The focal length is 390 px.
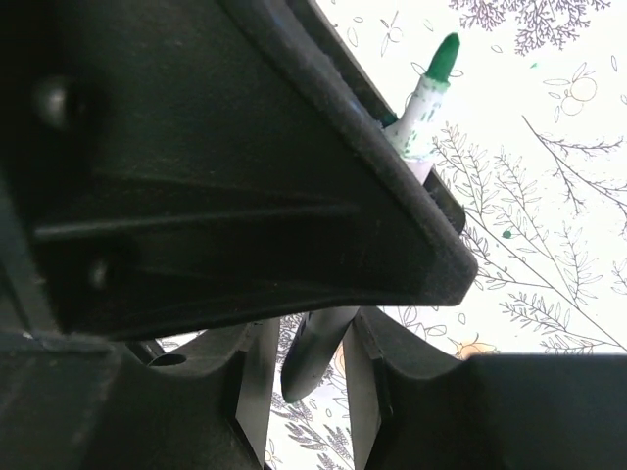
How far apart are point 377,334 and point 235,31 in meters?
0.069

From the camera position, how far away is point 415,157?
0.075m

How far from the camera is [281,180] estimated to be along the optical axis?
61 millimetres

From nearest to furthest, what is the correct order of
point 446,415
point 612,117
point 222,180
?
point 446,415 → point 222,180 → point 612,117

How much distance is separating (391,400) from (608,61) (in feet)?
0.606

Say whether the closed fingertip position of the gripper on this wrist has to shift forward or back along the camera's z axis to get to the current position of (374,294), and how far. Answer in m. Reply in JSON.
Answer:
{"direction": "back", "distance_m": 0.075}

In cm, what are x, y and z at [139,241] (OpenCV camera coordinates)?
(-3.0, 0.0, 6.5)

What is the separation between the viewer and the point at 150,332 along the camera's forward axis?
68mm

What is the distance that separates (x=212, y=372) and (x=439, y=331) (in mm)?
166

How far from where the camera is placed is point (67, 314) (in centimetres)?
6.3

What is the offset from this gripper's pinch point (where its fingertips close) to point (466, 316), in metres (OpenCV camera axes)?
(0.080, 0.021, 0.047)

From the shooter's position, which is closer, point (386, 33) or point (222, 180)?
point (222, 180)

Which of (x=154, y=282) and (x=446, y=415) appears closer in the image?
(x=446, y=415)

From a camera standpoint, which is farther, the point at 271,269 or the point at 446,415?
the point at 271,269

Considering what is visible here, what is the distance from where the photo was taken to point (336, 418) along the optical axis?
229 millimetres

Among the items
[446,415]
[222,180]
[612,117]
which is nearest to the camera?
[446,415]

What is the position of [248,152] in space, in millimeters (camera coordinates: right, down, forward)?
(-10, -13, 58)

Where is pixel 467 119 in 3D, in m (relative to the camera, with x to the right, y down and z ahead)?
(0.072, -0.056, 0.180)

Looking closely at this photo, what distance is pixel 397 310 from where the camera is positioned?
0.679 feet

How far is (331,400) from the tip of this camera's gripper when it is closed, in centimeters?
11.0

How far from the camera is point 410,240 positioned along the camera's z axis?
6.7 cm

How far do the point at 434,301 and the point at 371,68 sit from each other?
0.147m

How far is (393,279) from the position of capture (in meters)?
0.072

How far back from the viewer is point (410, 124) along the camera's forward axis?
0.236 feet

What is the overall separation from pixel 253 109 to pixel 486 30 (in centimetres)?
16.4

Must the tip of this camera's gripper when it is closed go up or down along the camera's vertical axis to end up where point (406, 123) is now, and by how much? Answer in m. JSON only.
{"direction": "up", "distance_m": 0.041}
